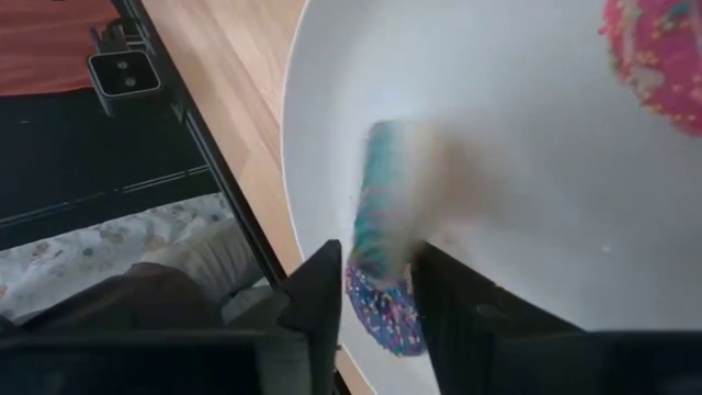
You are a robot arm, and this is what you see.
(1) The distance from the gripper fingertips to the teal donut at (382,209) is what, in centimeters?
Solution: 2.3 centimeters
